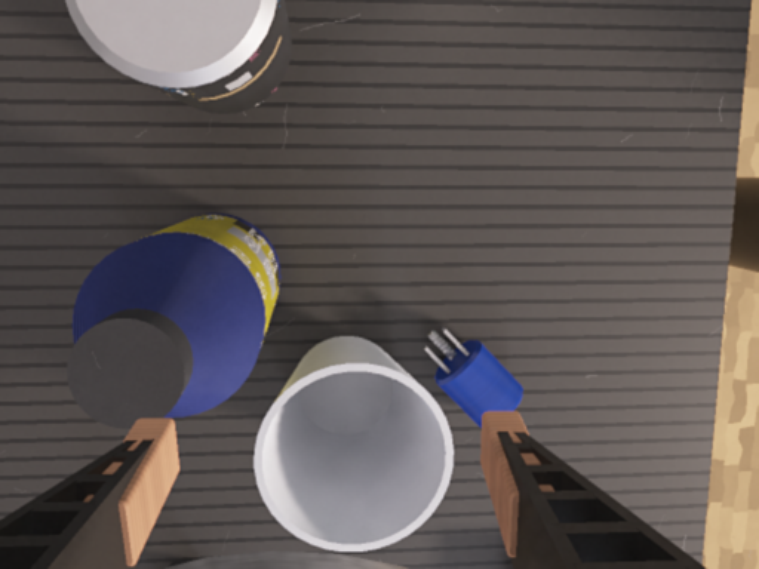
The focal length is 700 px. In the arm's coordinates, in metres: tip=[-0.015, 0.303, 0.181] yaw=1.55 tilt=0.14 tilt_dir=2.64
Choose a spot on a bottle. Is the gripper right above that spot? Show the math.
Bottle: at (174, 316)
Going straight down, the gripper lands at: (323, 294)
Offset right in the image ≈ -0.043 m
Offset up in the image ≈ 0.022 m, after correcting for the viewing angle (in raw pixels, the point is below the landing spot)
Image right, in the arm's axes = (cos(yaw), sin(yaw)) = (cos(1.55), sin(1.55)) = (0.021, 1.000)
Image up, in the arm's axes = (-sin(yaw), cos(yaw)) = (-1.000, 0.021)
Move = offset right * image right + offset up * image up = -0.043 * (0.021, 1.000) + 0.022 * (-1.000, 0.021) = (-0.023, -0.043) m
Goal = tip + move = (-0.015, 0.303) + (-0.023, -0.043) = (-0.038, 0.260) m
Length of the move = sqrt((-0.023)^2 + (-0.043)^2) = 0.049 m
Lined up (within 0.02 m)? 0.049 >= 0.02, so no
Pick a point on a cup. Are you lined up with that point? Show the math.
Cup: at (353, 449)
Going straight down, the gripper lands at: (323, 294)
Offset right in the image ≈ 0.013 m
Offset up in the image ≈ -0.076 m
Image right, in the arm's axes = (cos(yaw), sin(yaw)) = (cos(1.55), sin(1.55)) = (0.021, 1.000)
Image up, in the arm's axes = (-sin(yaw), cos(yaw)) = (-1.000, 0.021)
Move = offset right * image right + offset up * image up = 0.013 * (0.021, 1.000) + (-0.076) * (-1.000, 0.021) = (0.076, 0.011) m
Goal = tip + move = (-0.015, 0.303) + (0.076, 0.011) = (0.061, 0.314) m
Length of the move = sqrt(0.076^2 + 0.011^2) = 0.077 m
Lined up (within 0.02 m)? 0.077 >= 0.02, so no
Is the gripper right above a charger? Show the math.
Charger: at (475, 378)
Going straight down, the gripper lands at: (323, 294)
Offset right in the image ≈ 0.072 m
Offset up in the image ≈ -0.038 m
Image right, in the arm's axes = (cos(yaw), sin(yaw)) = (cos(1.55), sin(1.55)) = (0.021, 1.000)
Image up, in the arm's axes = (-sin(yaw), cos(yaw)) = (-1.000, 0.021)
Move = offset right * image right + offset up * image up = 0.072 * (0.021, 1.000) + (-0.038) * (-1.000, 0.021) = (0.040, 0.071) m
Goal = tip + move = (-0.015, 0.303) + (0.040, 0.071) = (0.025, 0.374) m
Length of the move = sqrt(0.040^2 + 0.071^2) = 0.081 m
Lined up (within 0.02 m)? 0.081 >= 0.02, so no
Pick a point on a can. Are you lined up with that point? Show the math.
Can: at (193, 46)
Going straight down, the gripper lands at: (323, 294)
Offset right in the image ≈ -0.039 m
Offset up in the image ≈ 0.101 m
Image right, in the arm's axes = (cos(yaw), sin(yaw)) = (cos(1.55), sin(1.55)) = (0.021, 1.000)
Image up, in the arm's axes = (-sin(yaw), cos(yaw)) = (-1.000, 0.021)
Move = offset right * image right + offset up * image up = -0.039 * (0.021, 1.000) + 0.101 * (-1.000, 0.021) = (-0.102, -0.037) m
Goal = tip + move = (-0.015, 0.303) + (-0.102, -0.037) = (-0.117, 0.266) m
Length of the move = sqrt((-0.102)^2 + (-0.037)^2) = 0.109 m
Lined up (within 0.02 m)? 0.109 >= 0.02, so no
